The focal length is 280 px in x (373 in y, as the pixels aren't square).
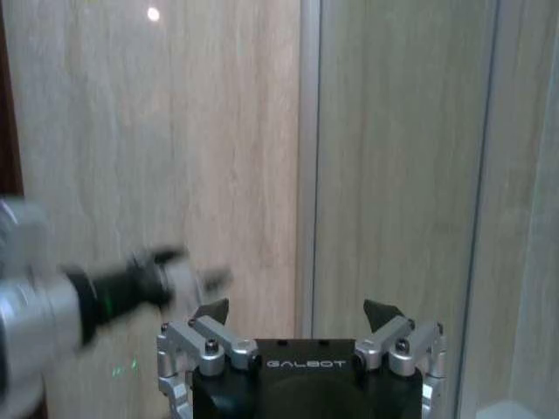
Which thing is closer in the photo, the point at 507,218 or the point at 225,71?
the point at 507,218

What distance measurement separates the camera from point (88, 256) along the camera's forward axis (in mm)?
516

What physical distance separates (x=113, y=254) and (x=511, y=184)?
1.946 ft

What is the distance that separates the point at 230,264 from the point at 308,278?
17.0cm

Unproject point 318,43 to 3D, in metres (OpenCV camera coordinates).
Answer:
(0.073, -0.249, 0.557)

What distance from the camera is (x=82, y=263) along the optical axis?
0.514 m

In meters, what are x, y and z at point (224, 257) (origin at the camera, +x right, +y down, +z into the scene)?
(-0.119, 0.069, 0.600)

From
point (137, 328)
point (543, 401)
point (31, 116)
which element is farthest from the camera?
point (137, 328)

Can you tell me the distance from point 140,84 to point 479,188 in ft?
1.711

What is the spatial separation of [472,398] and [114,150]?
0.583 m

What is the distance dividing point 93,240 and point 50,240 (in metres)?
0.066

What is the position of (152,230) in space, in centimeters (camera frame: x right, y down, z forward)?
(-24.6, 2.6, 54.6)

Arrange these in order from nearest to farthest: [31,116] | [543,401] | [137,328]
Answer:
[543,401] → [31,116] → [137,328]

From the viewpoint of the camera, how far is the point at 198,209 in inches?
22.40

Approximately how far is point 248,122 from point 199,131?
9.7 cm

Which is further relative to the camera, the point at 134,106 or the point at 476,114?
the point at 134,106

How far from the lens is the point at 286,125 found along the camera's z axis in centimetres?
60.5

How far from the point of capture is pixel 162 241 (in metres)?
0.554

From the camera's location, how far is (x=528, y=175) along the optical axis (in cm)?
25.2

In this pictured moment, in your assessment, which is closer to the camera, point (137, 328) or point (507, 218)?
point (507, 218)

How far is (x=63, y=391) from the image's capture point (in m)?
0.535

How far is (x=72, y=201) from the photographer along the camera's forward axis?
0.494 meters

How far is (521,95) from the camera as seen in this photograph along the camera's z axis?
0.249 metres
